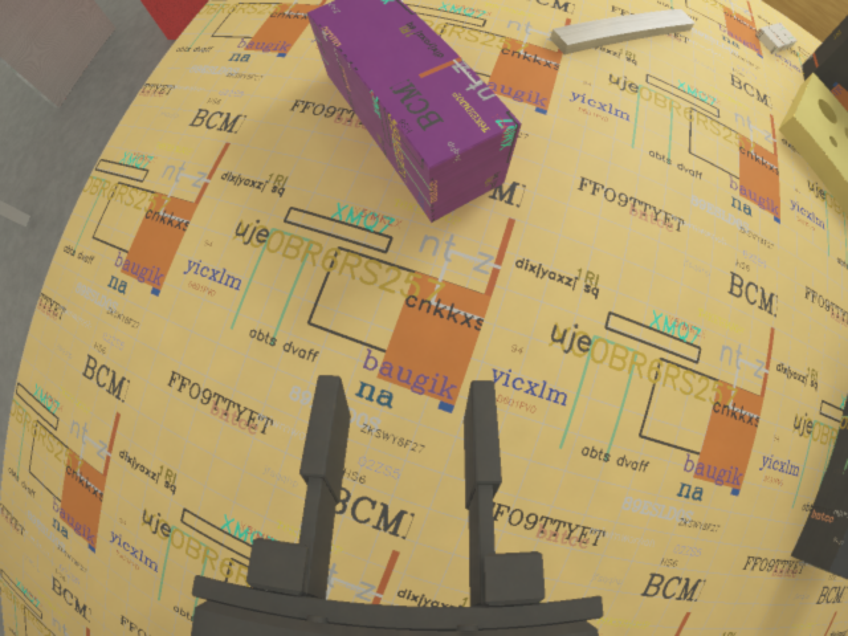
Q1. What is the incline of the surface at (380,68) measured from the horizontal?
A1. about 0°

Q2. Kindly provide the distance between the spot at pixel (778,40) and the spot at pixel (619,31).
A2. about 23.0 cm

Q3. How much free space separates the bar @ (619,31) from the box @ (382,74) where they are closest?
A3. about 11.5 cm

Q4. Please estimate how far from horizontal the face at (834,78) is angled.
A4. about 90°

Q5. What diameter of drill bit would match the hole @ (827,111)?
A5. about 2.9 cm

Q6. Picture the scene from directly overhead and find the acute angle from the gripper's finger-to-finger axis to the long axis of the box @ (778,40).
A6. about 33°

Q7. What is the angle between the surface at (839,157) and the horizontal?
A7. about 1°

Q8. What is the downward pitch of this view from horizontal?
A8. about 80°

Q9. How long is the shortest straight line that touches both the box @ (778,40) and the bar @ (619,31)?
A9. about 10.9 cm

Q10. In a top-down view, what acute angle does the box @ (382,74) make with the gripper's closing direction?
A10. about 57°

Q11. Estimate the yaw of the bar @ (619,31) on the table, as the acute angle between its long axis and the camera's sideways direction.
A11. about 26°

